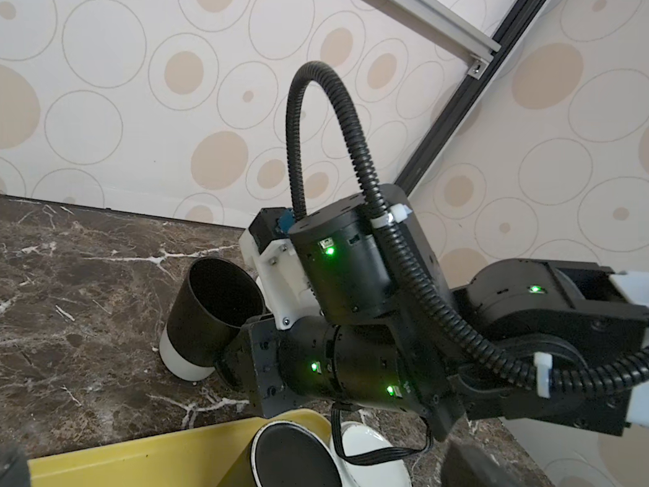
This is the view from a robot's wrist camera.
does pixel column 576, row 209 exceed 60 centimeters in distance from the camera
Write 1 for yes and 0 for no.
1
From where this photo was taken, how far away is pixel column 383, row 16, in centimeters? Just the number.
68.5
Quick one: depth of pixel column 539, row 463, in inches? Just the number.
30.0
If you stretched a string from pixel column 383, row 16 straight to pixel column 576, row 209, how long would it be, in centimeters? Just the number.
41.9
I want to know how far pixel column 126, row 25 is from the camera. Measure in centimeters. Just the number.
48.2
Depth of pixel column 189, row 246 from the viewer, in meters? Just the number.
0.618
